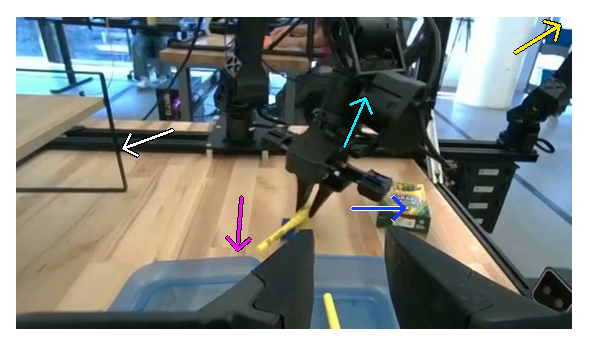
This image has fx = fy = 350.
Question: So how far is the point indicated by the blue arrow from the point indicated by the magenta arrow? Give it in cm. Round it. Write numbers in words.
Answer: twenty-four centimetres

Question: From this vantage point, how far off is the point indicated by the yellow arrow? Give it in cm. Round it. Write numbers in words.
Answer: four hundred twenty-one centimetres

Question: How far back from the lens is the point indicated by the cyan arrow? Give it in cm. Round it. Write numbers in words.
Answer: thirty-eight centimetres

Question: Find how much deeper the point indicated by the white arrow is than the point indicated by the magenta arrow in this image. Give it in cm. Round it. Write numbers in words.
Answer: twenty-six centimetres

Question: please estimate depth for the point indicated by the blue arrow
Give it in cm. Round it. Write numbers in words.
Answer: forty-nine centimetres

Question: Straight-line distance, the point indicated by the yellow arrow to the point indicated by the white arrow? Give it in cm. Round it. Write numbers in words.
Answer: five hundred thirty-nine centimetres

